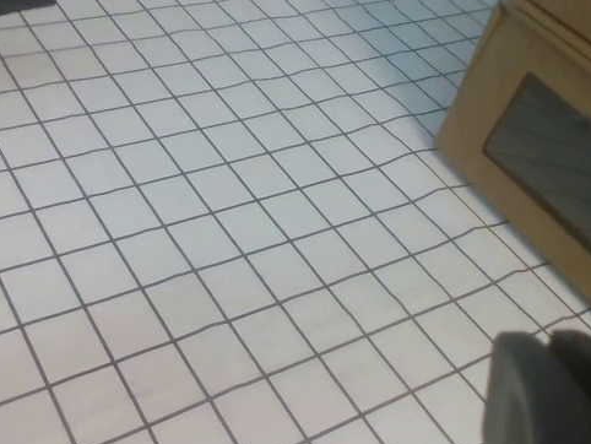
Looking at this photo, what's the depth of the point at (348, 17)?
Roughly 78.5 cm
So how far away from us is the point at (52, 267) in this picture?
Roughly 47.2 cm
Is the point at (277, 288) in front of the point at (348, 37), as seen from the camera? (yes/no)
Yes
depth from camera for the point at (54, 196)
Roughly 51.9 cm
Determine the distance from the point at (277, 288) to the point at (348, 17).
Roughly 39.4 cm
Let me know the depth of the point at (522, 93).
Roughly 54.7 cm
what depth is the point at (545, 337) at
Roughly 50.4 cm
